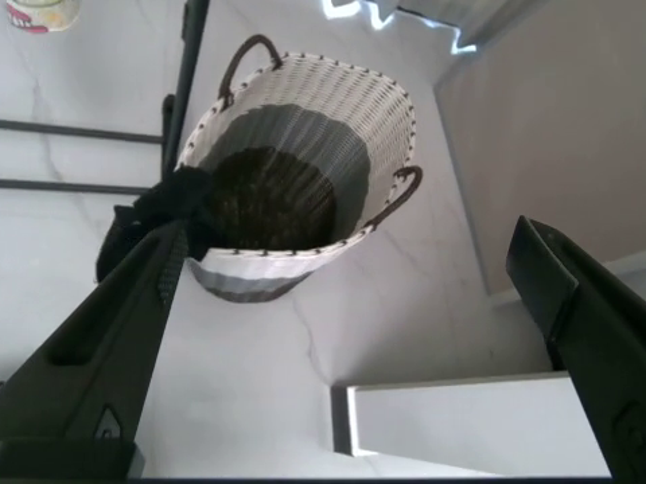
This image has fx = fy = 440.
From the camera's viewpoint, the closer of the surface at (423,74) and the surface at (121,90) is the surface at (121,90).
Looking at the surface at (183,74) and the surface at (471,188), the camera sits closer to the surface at (183,74).
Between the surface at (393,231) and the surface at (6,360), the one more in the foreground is the surface at (6,360).
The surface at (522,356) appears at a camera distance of 134 centimetres.
